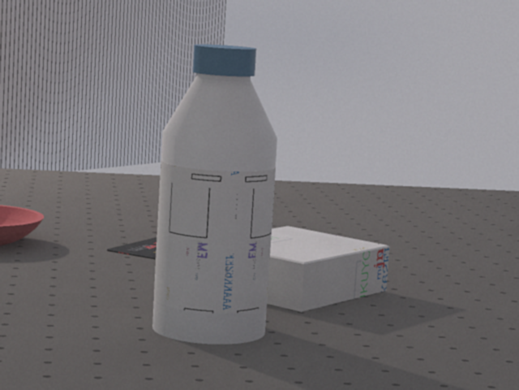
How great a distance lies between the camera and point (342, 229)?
100.9 centimetres

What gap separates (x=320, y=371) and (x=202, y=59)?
0.513 ft

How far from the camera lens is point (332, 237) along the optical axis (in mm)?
821

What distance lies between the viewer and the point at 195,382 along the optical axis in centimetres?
60.8

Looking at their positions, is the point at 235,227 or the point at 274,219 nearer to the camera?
the point at 235,227

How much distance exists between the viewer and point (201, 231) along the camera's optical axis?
0.665 meters

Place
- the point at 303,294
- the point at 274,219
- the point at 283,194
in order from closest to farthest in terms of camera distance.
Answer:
the point at 303,294 < the point at 274,219 < the point at 283,194

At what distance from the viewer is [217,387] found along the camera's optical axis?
0.601 metres

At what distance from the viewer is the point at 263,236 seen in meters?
0.678

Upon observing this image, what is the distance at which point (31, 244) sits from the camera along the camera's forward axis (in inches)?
34.75

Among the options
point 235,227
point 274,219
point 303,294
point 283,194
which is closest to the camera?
point 235,227

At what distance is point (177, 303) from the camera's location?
674 millimetres

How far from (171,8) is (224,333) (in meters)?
5.410

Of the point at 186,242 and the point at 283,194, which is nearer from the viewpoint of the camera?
the point at 186,242

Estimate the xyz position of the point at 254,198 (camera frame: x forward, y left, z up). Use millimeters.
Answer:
(668, 2, -2)

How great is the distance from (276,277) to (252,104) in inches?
4.76

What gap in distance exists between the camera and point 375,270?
2.620 feet

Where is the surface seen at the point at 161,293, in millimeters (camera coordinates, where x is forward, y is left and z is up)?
(681, 47, -47)

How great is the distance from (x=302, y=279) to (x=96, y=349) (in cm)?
13.8

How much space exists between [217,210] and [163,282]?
47 millimetres

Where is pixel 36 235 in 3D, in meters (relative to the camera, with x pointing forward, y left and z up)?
(0.916, 0.144, -0.026)

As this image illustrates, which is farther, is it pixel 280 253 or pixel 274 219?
pixel 274 219

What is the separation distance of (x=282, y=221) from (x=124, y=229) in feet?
0.425
